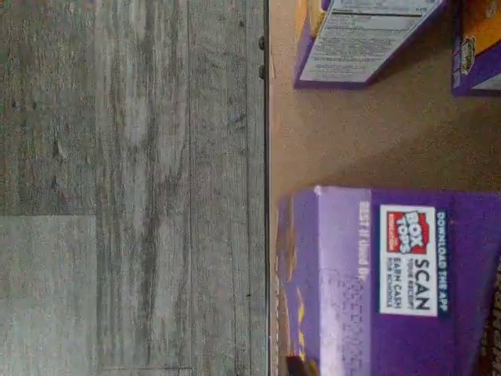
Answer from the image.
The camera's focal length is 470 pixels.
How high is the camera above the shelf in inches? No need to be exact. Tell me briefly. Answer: The camera is at 13 inches.
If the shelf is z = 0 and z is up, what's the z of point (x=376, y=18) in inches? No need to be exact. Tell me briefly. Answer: It's 5 inches up.
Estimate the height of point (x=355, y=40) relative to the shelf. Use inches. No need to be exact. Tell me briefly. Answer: Its height is 4 inches.
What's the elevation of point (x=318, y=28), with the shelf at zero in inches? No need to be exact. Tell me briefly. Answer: Its height is 4 inches.
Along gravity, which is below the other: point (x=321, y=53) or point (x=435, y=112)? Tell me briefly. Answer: It's point (x=435, y=112).
